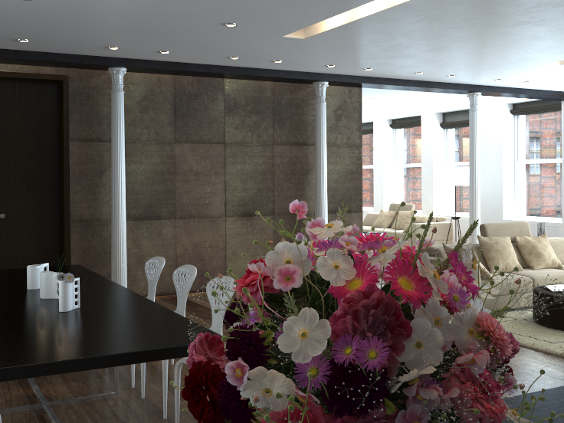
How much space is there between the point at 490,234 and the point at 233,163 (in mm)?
3477

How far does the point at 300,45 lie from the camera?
7485mm

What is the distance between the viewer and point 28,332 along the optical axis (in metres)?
3.51

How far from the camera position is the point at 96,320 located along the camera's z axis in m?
3.81

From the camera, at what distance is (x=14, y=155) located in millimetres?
8175

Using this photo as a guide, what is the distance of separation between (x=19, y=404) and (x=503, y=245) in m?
5.81

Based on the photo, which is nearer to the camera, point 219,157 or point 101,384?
point 101,384

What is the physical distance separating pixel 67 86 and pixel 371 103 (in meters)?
6.79

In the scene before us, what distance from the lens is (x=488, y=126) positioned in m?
14.0

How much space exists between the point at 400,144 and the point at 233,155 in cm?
857

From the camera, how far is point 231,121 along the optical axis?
930 centimetres

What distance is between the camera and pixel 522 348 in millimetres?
6136

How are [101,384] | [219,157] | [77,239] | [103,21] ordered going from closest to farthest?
1. [101,384]
2. [103,21]
3. [77,239]
4. [219,157]

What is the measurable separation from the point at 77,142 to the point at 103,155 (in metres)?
0.37

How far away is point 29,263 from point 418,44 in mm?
5314

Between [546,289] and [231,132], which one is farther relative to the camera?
[231,132]

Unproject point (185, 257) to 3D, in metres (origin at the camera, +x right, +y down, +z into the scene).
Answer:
(-1.29, 0.61, 9.05)

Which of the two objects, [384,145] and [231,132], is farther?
[384,145]

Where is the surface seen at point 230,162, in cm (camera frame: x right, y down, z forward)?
(-71, -68, 931)

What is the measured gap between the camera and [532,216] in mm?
13497

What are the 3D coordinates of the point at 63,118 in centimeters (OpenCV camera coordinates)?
(-269, -114, 825)

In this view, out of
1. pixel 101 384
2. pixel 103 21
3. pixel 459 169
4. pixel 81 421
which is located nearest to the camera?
pixel 81 421

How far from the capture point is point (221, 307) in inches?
184
